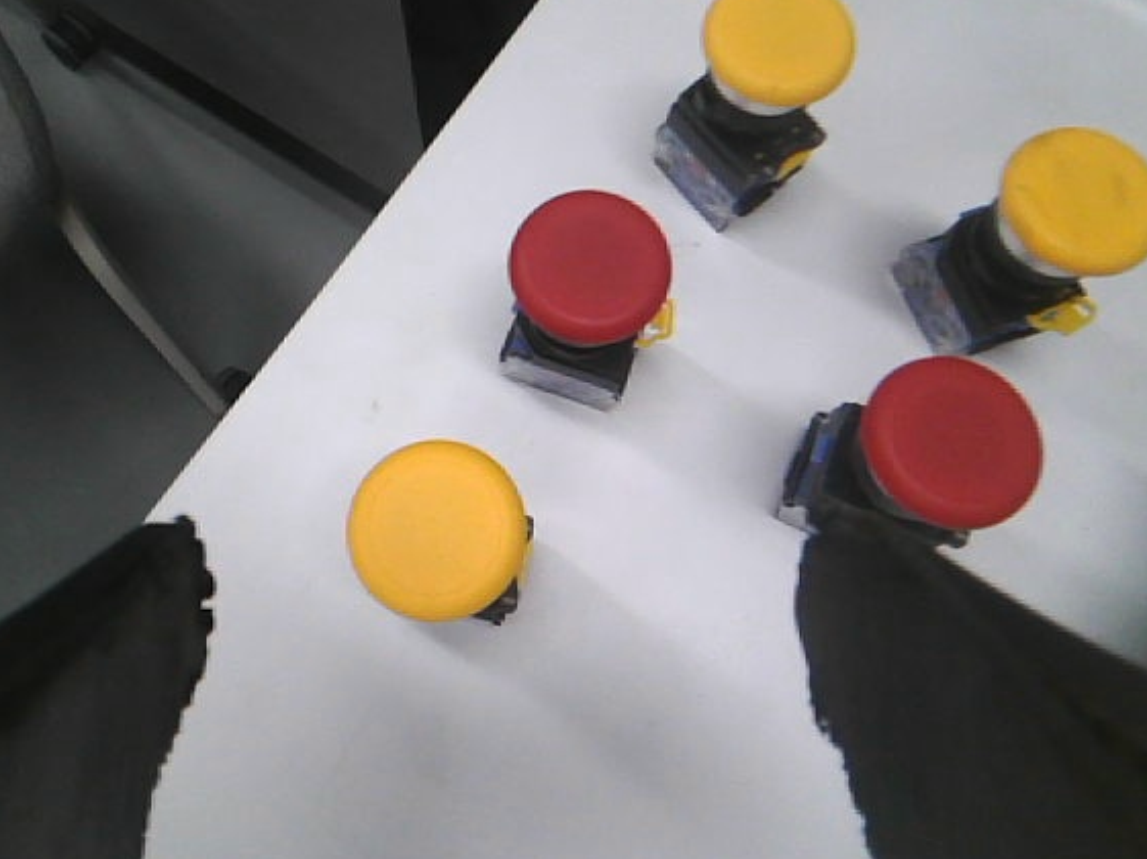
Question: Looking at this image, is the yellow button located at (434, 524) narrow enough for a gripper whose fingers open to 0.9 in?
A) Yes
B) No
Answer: B

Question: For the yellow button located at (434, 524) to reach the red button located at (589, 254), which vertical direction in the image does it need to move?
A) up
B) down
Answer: A

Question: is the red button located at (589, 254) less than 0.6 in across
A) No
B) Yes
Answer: A

